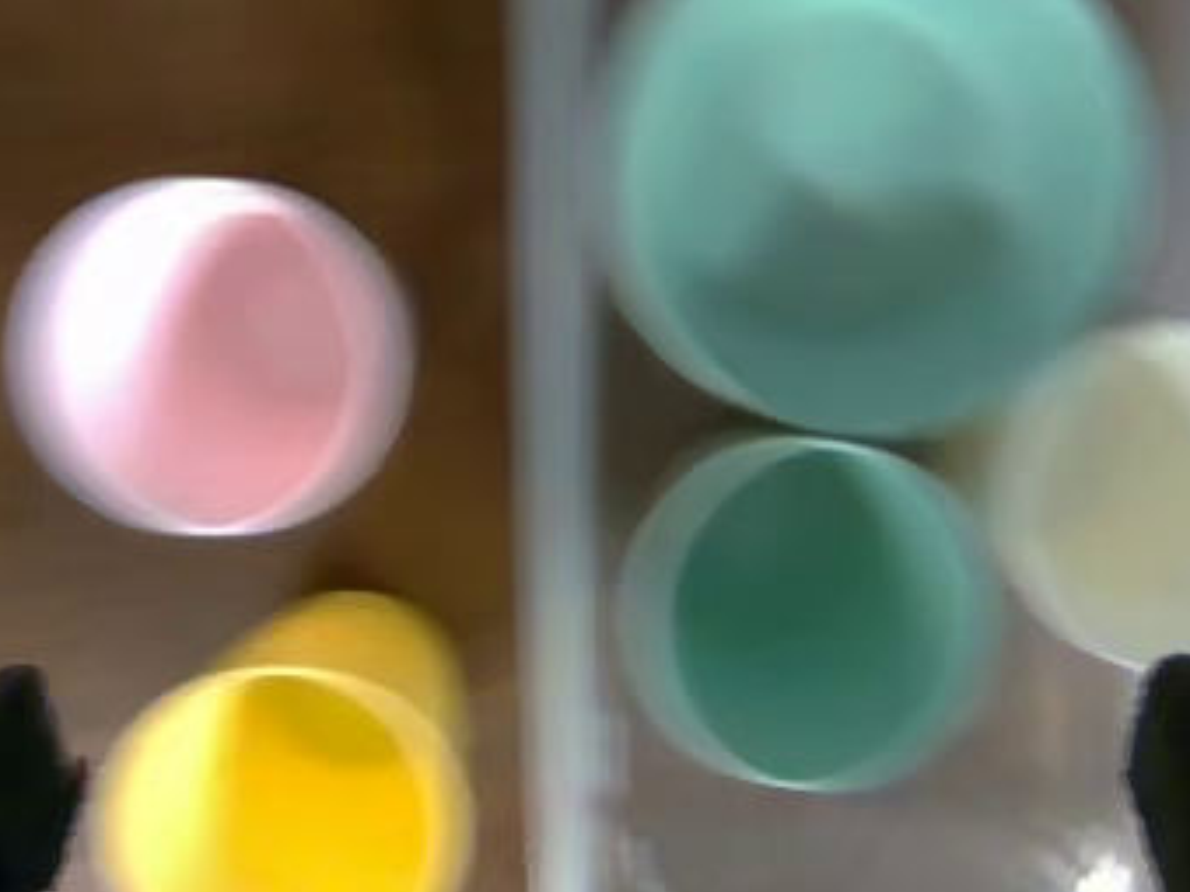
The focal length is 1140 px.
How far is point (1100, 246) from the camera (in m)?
0.268
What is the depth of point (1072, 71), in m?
0.254
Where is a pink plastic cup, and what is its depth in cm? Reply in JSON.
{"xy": [208, 348], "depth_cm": 28.2}
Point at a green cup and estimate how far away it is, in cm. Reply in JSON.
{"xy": [883, 120], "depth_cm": 29.9}
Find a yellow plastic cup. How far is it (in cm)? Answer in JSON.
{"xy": [285, 785], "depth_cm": 32.2}
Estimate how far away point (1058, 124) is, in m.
0.267
